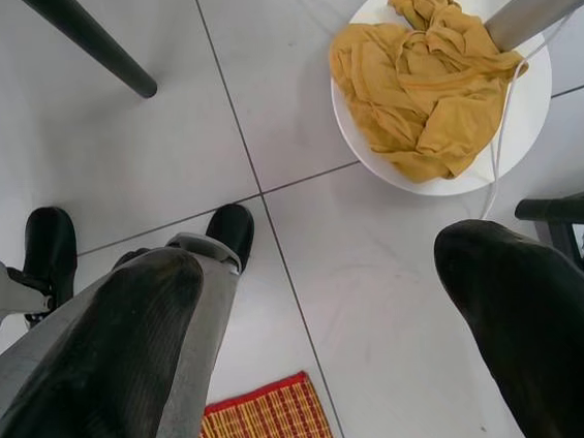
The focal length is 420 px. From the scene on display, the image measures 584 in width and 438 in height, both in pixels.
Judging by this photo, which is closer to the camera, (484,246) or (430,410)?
(484,246)

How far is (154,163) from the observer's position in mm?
611

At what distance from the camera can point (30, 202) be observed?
0.599 metres

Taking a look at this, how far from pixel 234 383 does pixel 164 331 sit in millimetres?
612

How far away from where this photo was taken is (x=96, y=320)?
0.065 metres

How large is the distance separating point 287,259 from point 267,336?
12.2cm

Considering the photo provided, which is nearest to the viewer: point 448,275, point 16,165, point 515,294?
point 515,294

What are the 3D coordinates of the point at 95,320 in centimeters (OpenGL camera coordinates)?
(-3.1, -1.6, -6.5)

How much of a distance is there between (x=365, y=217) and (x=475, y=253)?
0.558 meters

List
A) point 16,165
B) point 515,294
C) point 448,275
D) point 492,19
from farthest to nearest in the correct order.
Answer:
1. point 16,165
2. point 492,19
3. point 448,275
4. point 515,294

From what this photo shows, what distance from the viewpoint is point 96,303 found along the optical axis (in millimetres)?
69

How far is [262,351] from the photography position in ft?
2.102

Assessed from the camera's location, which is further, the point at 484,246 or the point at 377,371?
the point at 377,371

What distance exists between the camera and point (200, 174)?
61.8 cm

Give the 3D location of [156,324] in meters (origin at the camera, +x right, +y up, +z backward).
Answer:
(-0.024, -0.019, -0.074)

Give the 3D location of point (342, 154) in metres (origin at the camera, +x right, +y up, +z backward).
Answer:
(0.075, 0.096, -0.624)

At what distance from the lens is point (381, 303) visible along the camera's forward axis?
25.96 inches

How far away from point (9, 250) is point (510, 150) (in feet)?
2.378

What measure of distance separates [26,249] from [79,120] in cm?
20.6

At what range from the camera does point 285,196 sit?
631 millimetres

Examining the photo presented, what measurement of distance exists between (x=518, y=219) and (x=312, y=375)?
402 mm

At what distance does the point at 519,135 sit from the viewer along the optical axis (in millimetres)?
575
